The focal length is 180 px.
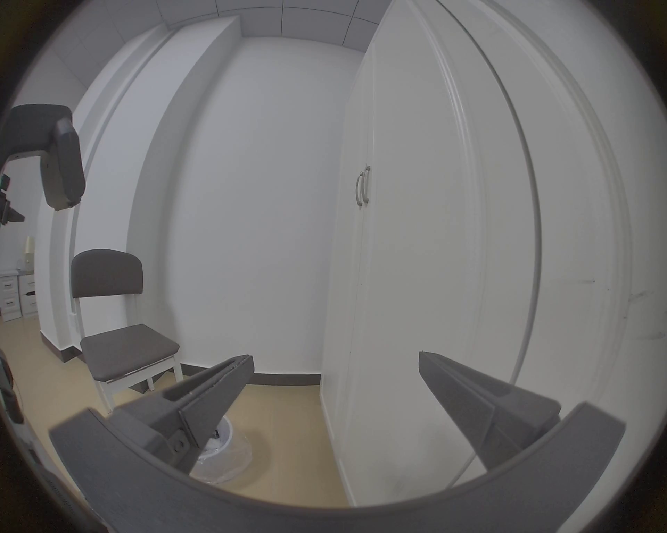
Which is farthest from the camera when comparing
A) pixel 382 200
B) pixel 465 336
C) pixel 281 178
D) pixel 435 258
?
pixel 281 178

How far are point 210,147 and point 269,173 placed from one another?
45.6 cm

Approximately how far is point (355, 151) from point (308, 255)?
0.614 metres

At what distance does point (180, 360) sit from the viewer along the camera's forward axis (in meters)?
0.873

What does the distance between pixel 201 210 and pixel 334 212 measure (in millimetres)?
801

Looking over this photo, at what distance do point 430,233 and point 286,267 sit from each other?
88.3 cm

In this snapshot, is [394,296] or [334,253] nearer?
[394,296]

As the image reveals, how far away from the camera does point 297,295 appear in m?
1.032

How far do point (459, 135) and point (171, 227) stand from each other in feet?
4.376

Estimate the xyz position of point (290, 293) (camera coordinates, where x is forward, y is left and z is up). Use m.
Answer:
(1.022, 0.253, -0.151)

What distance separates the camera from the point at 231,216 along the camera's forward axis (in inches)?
36.58

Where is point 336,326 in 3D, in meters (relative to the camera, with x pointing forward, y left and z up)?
(0.657, -0.009, -0.222)

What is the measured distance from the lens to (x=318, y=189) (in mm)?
1030

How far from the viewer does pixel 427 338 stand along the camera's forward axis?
0.212 metres

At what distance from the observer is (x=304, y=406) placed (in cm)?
86.9

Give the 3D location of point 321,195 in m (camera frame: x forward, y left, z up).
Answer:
(1.035, 0.076, 0.429)

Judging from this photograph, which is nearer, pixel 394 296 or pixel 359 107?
pixel 394 296

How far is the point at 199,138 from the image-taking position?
841mm

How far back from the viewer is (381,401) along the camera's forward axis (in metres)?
0.294

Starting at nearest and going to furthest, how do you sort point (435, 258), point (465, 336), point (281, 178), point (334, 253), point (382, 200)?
point (465, 336) → point (435, 258) → point (382, 200) → point (334, 253) → point (281, 178)

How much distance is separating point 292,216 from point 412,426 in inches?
40.49

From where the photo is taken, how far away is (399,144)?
0.305 metres

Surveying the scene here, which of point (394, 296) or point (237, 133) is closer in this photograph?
point (394, 296)
